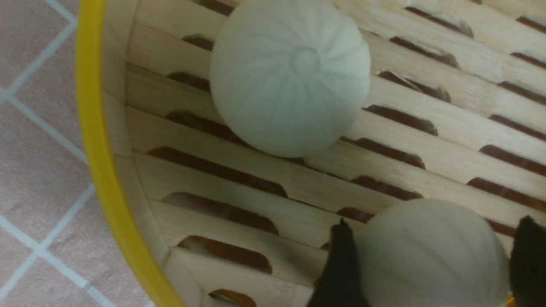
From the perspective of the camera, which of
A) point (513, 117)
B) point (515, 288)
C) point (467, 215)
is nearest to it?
point (515, 288)

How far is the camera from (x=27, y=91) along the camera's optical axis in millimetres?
164

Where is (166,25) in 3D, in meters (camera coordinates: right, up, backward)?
(-0.041, 0.048, -0.139)

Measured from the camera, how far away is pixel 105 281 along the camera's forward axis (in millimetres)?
167

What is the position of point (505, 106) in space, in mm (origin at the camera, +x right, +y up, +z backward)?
(90, 22, -157)

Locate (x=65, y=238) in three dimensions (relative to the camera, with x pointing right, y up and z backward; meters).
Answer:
(-0.092, -0.033, -0.166)

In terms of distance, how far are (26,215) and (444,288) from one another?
164mm

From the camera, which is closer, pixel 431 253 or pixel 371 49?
pixel 431 253

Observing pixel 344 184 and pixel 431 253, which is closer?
pixel 431 253

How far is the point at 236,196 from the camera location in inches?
5.73

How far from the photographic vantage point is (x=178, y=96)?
5.55 inches

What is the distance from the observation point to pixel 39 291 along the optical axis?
0.539 feet

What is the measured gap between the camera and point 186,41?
0.463ft

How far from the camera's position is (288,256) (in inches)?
5.82

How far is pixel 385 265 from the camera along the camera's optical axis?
0.401 feet

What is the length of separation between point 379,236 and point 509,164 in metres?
0.07

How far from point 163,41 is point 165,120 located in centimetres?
2.8

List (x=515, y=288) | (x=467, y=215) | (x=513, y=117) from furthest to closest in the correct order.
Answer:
(x=513, y=117) > (x=467, y=215) > (x=515, y=288)

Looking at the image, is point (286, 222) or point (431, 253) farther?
point (286, 222)

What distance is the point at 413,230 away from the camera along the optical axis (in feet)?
0.41

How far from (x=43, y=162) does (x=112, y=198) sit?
9.2 centimetres

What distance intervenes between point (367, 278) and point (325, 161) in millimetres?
46

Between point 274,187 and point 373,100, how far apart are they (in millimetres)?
51
